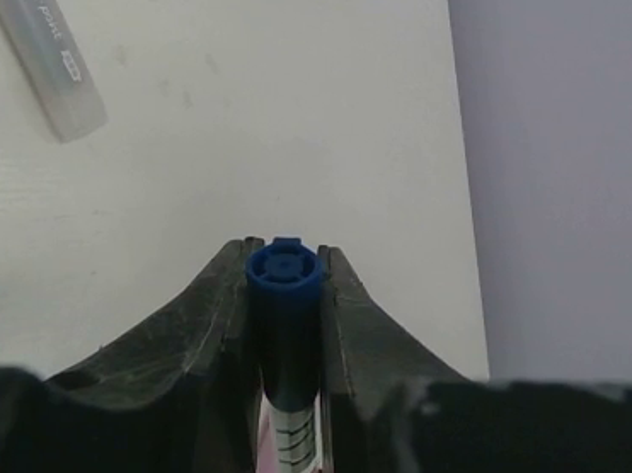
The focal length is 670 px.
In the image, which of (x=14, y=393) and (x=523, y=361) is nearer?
(x=14, y=393)

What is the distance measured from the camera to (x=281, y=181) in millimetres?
409

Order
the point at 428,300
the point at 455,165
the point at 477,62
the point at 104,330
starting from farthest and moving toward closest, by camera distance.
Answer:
the point at 477,62
the point at 455,165
the point at 428,300
the point at 104,330

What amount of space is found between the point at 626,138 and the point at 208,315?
705 millimetres

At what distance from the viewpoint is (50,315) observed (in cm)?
25.9

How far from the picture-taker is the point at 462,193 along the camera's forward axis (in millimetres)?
732

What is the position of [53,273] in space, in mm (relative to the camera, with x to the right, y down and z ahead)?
(-102, 14, 260)

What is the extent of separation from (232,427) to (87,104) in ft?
0.67

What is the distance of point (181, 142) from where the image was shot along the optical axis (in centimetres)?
33.0

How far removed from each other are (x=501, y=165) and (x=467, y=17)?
0.18 m

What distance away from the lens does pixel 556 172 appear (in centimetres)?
74.5

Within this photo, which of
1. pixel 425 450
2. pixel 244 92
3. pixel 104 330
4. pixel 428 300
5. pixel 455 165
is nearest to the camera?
pixel 425 450

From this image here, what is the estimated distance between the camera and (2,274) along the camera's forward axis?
24.1cm

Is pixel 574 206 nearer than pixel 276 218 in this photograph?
No

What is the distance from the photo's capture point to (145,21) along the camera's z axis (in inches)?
12.26

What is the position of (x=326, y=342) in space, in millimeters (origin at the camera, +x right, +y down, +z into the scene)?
(1, 14, 91)

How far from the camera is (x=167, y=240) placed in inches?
12.52

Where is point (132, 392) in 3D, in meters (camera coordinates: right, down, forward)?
(-0.019, 0.016, 0.068)

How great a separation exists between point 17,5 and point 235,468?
0.679 ft

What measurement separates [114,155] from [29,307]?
0.08 meters

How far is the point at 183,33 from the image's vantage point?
0.34 meters

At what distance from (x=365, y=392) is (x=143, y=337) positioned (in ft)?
0.11

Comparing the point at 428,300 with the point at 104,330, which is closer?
the point at 104,330
